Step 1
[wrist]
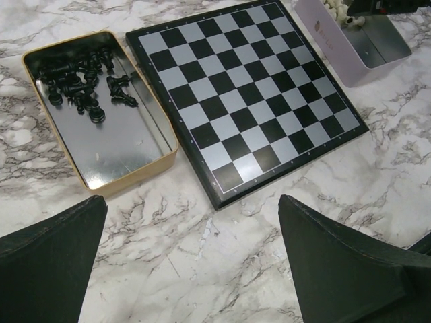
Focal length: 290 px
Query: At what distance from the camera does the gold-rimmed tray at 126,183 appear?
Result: 334 millimeters
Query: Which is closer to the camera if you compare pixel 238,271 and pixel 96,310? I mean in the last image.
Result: pixel 96,310
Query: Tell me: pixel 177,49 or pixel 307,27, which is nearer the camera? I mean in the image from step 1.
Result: pixel 177,49
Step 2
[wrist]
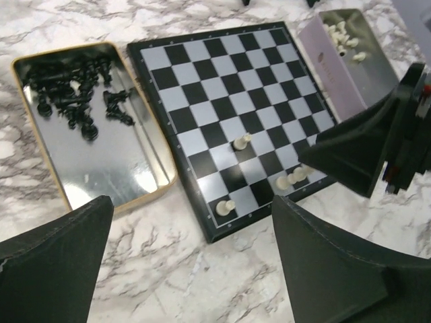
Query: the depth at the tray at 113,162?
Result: 346 millimeters
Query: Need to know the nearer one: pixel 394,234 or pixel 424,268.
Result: pixel 424,268
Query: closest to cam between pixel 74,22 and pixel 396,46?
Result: pixel 74,22
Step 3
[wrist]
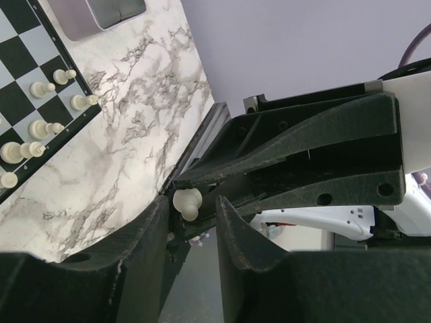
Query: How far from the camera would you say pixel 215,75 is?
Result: 722 millimeters
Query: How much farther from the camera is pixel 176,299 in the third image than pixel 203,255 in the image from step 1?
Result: 166 millimeters
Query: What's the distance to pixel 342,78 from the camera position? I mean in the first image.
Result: 503 millimeters
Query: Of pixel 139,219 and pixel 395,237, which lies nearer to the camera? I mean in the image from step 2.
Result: pixel 139,219
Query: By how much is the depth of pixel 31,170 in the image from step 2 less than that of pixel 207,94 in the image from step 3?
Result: 379 millimeters
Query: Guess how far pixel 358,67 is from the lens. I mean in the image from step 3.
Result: 625 millimeters
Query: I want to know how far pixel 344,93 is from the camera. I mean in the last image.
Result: 182 millimeters
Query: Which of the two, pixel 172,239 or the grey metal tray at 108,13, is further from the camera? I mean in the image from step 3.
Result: pixel 172,239
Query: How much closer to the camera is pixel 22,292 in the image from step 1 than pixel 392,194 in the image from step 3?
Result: 85 millimeters
